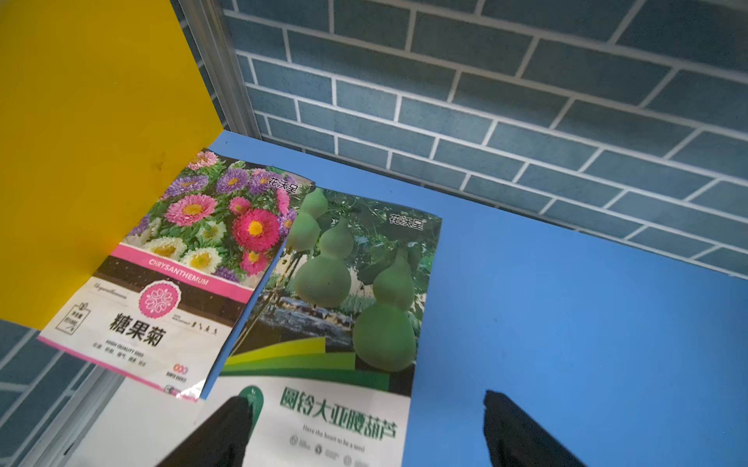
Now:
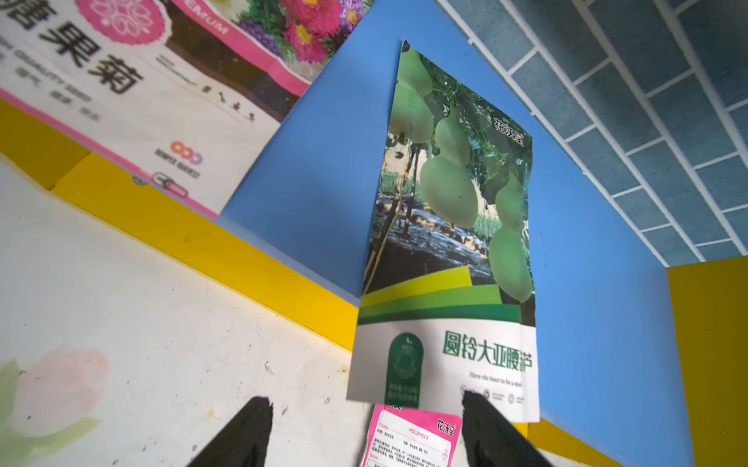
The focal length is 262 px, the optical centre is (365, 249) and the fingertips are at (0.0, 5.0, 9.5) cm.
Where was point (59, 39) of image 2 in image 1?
[133, 330]
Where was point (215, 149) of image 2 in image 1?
[194, 361]
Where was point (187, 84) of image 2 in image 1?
[185, 325]
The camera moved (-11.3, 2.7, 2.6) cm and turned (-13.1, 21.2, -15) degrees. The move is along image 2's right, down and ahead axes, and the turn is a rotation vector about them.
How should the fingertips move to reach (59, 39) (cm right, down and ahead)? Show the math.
Same point in image 1: (133, 330)
Lens distortion: small
Without the rotation = (133, 330) rotated by (13.1, -21.2, 15) degrees = (-146, 181)
Disparity in x = -146 - 59 = -205 px
Pixels from centre = -146 - 365 = -511 px
Depth = (focal length * move right - pixels from centre * move ahead) / disparity = (262 * (-11.3) - (-511) * 2.6) / (-205) = (-2960.6 - (-1328.6)) / (-205) = -1632 / (-205) = 8.0 cm
Right of the camera ~ -9.3 cm
Down from the camera ~ -6.0 cm
From the fingertips = (right, down, depth) - fingertips = (-9.3, -6.0, 8.0) - (0.0, 5.0, 9.5) = (-9.3, -11.0, -1.5) cm
Between the fingers? no
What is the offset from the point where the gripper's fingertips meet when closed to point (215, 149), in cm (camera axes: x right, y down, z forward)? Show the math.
Same point in image 1: (194, 361)
Lens distortion: small
Without the rotation = (194, 361) rotated by (13.1, -21.2, 15) degrees = (-7, 249)
Disparity in x = -7 - 215 = -222 px
Pixels from centre = -7 - 365 = -372 px
Depth = (focal length * move right - pixels from centre * move ahead) / disparity = (262 * (-11.3) - (-372) * 2.6) / (-222) = (-2960.6 - (-967.2)) / (-222) = -1993.4 / (-222) = 9.0 cm
Right of the camera ~ -5.1 cm
Down from the camera ~ -3.2 cm
From the fingertips = (right, down, depth) - fingertips = (-5.1, -3.2, 9.0) - (0.0, 5.0, 9.5) = (-5.1, -8.2, -0.5) cm
Between the fingers? no
